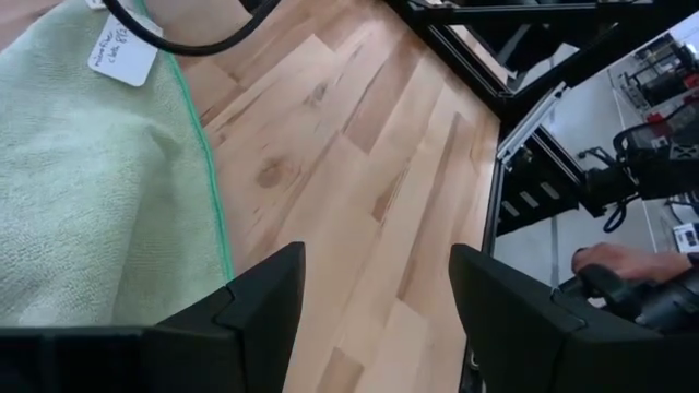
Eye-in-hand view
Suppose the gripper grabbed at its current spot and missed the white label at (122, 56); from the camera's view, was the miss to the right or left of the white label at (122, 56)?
right
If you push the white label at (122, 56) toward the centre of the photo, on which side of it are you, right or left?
left
